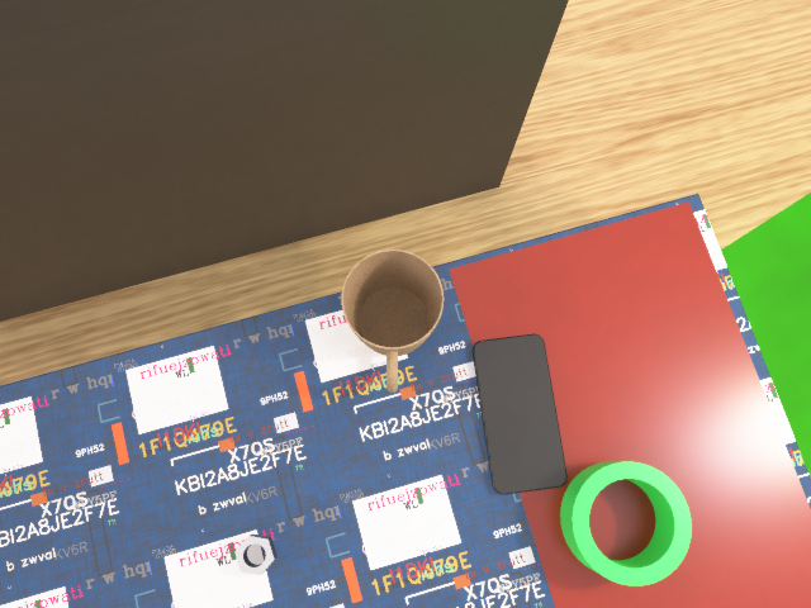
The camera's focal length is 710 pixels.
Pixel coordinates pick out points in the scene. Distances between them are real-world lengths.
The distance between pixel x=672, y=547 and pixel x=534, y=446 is 15 cm.
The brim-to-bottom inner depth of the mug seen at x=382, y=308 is 10 cm.
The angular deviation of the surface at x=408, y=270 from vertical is 5°.
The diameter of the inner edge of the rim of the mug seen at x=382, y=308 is 9 cm.
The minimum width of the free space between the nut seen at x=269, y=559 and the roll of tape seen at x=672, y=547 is 27 cm.
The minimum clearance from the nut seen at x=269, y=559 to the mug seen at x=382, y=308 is 18 cm.
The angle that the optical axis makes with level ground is 78°.
